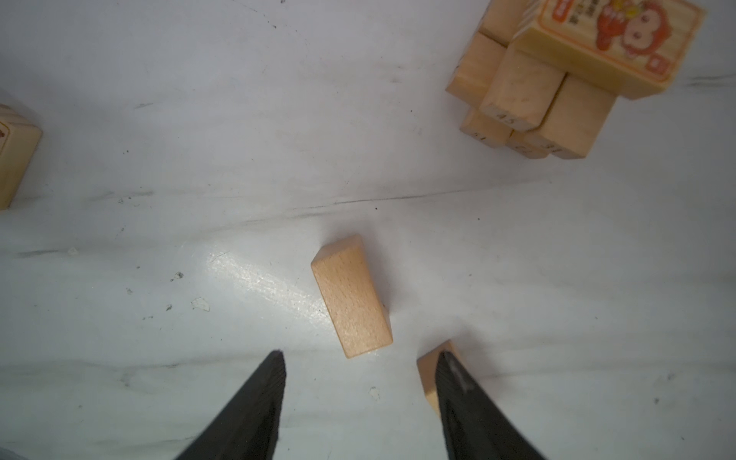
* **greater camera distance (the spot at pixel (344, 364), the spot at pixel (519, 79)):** spot at pixel (344, 364)
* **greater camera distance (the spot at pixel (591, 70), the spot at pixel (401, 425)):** spot at pixel (401, 425)
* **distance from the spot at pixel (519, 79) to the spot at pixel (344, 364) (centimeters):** 19.0
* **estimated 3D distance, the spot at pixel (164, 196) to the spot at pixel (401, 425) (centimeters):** 22.6
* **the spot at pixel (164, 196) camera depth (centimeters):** 17.2
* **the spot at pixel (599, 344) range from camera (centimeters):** 17.7
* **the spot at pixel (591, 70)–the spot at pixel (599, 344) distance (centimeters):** 17.1
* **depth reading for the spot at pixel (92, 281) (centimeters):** 18.2
